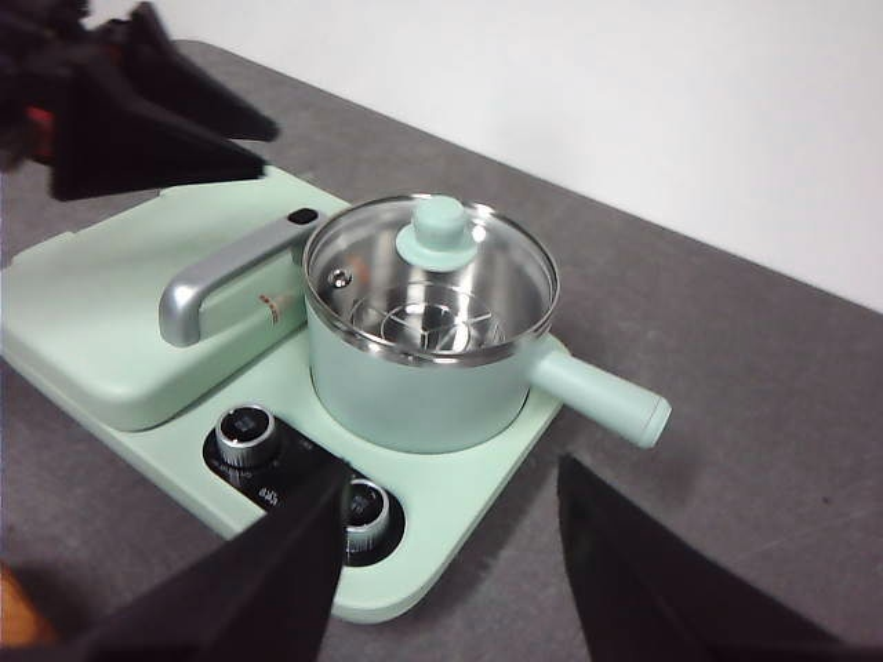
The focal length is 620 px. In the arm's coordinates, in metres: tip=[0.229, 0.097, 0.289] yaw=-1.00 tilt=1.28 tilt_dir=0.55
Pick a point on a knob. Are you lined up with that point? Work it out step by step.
Knob: at (246, 428)
Where the gripper would land if it went straight down: below the image
Offset right in the image ≈ -0.106 m
Offset up in the image ≈ 0.168 m
Image right, in the arm's axes = (cos(yaw), sin(yaw)) = (cos(-1.00), sin(-1.00)) = (0.540, -0.841)
Image up, in the arm's axes = (-sin(yaw), cos(yaw)) = (0.841, 0.540)
Move = offset right * image right + offset up * image up = -0.106 * (0.540, -0.841) + 0.168 * (0.841, 0.540) = (0.084, 0.180) m
New position = tip + move = (0.229, 0.097) + (0.084, 0.180) = (0.313, 0.277) m
Distance to move = sqrt(0.084^2 + 0.180^2) = 0.199 m
Lined up (within 0.02 m)? 0.199 >= 0.02, so no
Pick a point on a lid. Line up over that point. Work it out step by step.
Lid: at (415, 261)
Where the gripper would land if it went straight down: below the image
Offset right in the image ≈ -0.016 m
Offset up in the image ≈ 0.225 m
Image right, in the arm's axes = (cos(yaw), sin(yaw)) = (cos(-1.00), sin(-1.00)) = (0.540, -0.841)
Image up, in the arm's axes = (-sin(yaw), cos(yaw)) = (0.841, 0.540)
Move = offset right * image right + offset up * image up = -0.016 * (0.540, -0.841) + 0.225 * (0.841, 0.540) = (0.181, 0.135) m
New position = tip + move = (0.229, 0.097) + (0.181, 0.135) = (0.410, 0.232) m
Distance to move = sqrt(0.181^2 + 0.135^2) = 0.226 m
Lined up before the move (within 0.02 m)? 0.226 >= 0.02, so no
